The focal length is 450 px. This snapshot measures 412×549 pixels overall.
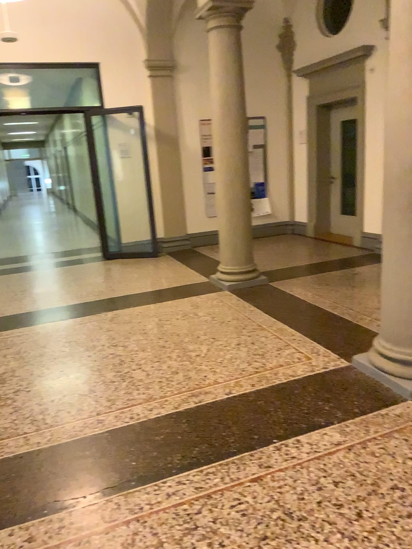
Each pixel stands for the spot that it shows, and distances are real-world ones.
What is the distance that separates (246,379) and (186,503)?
1154mm

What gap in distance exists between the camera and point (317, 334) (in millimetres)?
3695

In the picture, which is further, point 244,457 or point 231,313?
point 231,313

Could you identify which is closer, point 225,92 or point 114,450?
point 114,450

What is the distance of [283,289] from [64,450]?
3096mm

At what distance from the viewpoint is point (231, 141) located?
4.93 m

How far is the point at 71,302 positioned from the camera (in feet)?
16.2

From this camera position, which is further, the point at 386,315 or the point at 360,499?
the point at 386,315

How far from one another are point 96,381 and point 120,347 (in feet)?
1.91

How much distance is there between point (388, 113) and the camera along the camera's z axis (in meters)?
2.62

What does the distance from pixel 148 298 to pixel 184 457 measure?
276 cm

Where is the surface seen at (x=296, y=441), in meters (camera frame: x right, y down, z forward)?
(0.47, 0.90, 2.35)

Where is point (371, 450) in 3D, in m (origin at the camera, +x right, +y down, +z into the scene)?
(0.82, 0.90, 2.25)

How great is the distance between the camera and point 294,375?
3049 mm

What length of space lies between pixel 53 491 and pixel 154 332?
1949mm

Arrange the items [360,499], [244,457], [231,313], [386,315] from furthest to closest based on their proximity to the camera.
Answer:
1. [231,313]
2. [386,315]
3. [244,457]
4. [360,499]

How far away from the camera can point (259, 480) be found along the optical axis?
82.6 inches

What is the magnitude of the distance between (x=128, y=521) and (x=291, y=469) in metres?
0.78

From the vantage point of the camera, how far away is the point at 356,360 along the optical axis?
3109mm

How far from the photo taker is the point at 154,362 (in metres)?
3.41

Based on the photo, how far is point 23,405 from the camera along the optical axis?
2.92 m

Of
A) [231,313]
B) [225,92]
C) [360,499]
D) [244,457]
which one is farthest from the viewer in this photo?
[225,92]

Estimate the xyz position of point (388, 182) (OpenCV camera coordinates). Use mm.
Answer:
(1069, -503, 2654)
